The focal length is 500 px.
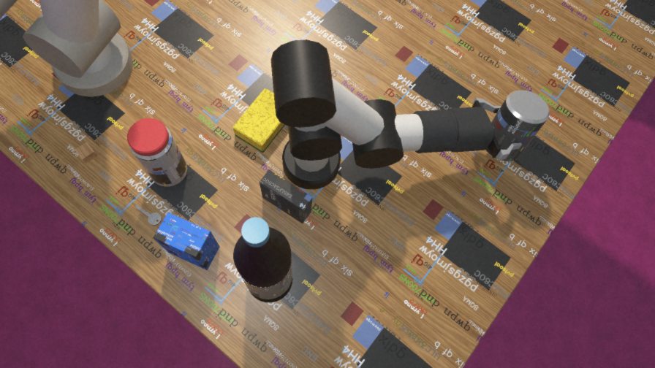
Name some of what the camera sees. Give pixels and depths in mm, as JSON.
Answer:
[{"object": "box", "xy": [286, 196], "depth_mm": 799}, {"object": "sponge", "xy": [259, 123], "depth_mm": 894}, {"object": "bottle", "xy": [264, 261], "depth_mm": 607}, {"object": "can", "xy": [519, 121], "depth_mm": 800}]

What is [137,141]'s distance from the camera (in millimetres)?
750

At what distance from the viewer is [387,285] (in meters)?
0.834

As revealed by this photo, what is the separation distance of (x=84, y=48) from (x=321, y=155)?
0.440 m

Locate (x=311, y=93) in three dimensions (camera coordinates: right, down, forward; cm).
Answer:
(-1.9, -11.1, 60.8)

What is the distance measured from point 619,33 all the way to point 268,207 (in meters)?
0.830

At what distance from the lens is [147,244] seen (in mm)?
836

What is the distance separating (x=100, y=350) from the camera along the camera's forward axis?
1.643m

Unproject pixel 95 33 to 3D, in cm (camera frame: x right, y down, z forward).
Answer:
(-38.8, -25.2, 82.9)

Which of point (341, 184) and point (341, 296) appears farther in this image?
point (341, 184)

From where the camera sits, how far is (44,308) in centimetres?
168.1

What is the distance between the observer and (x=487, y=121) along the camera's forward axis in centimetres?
81.7

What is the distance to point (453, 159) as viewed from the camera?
0.926 metres

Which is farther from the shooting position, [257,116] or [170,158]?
[257,116]

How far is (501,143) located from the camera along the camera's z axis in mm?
851

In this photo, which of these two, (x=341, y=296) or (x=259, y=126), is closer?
(x=341, y=296)

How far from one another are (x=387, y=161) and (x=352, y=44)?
1.057 feet

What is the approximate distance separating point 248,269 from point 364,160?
0.270 metres
